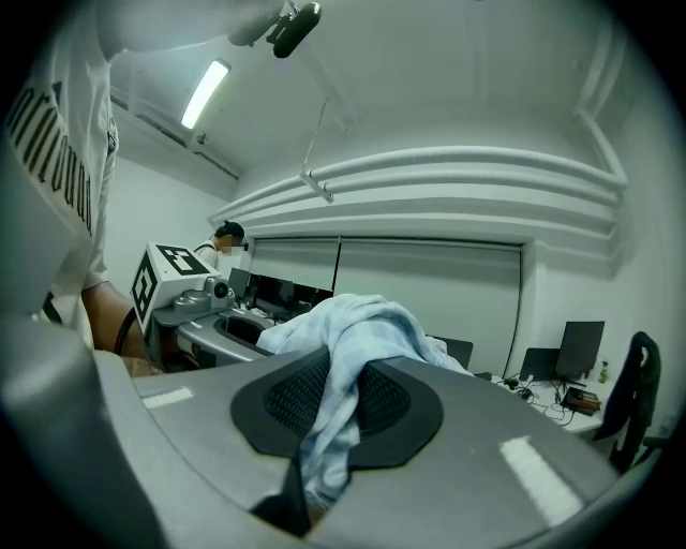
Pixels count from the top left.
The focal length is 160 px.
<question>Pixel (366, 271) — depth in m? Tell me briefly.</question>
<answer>The distance between the lens and pixel (366, 271) is 1.61 m.</answer>
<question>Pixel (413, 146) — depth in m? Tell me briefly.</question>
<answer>The distance between the lens and pixel (413, 146) is 1.25 m.</answer>
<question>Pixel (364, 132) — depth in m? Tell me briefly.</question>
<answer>The distance between the lens and pixel (364, 132) is 1.53 m.</answer>
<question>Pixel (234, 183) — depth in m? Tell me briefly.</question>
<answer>The distance between the lens and pixel (234, 183) is 2.94 m.</answer>
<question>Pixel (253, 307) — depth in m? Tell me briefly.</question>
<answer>The distance between the lens and pixel (253, 307) is 1.86 m.</answer>
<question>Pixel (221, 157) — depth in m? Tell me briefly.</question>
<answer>The distance between the lens and pixel (221, 157) is 2.41 m.</answer>
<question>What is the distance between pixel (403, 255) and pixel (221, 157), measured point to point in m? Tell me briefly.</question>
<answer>Going straight from pixel (403, 255) to pixel (221, 157) covers 3.84 m.</answer>
